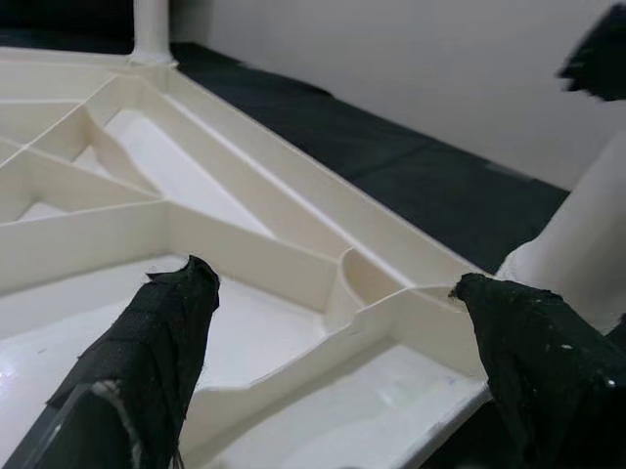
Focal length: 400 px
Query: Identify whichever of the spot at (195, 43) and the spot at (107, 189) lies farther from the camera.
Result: It would be the spot at (195, 43).
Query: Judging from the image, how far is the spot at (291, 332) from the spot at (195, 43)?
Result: ~34 in
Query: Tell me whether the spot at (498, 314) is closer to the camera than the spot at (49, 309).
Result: yes
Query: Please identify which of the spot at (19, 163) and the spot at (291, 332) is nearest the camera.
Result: The spot at (291, 332) is the nearer one.
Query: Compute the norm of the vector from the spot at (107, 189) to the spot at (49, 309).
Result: About 3 in apart.
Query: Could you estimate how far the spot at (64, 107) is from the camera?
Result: The camera is 11 in from the spot at (64, 107).
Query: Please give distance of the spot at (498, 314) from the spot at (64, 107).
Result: I'd say 13 in.
